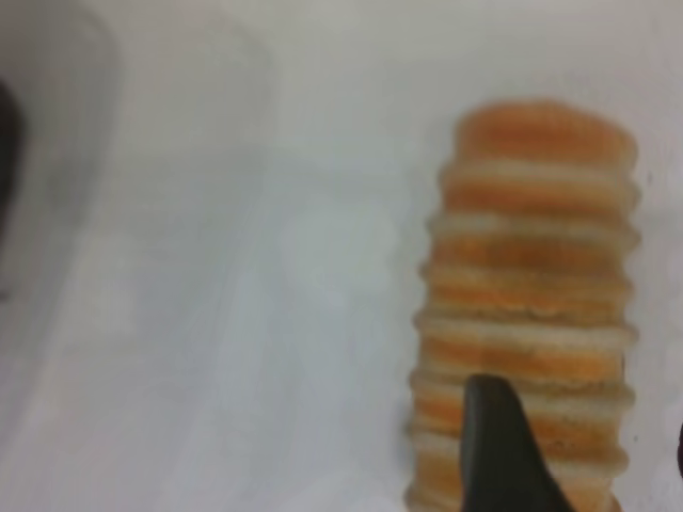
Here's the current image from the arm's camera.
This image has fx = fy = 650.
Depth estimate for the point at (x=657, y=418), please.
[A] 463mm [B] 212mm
B
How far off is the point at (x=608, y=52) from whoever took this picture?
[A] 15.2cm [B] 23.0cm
B
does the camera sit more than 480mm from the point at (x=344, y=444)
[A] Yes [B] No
B
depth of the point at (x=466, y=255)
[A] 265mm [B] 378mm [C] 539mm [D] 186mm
D
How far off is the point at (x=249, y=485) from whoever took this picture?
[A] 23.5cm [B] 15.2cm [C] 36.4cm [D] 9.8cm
A
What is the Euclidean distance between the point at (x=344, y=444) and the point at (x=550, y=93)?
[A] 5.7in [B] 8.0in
A
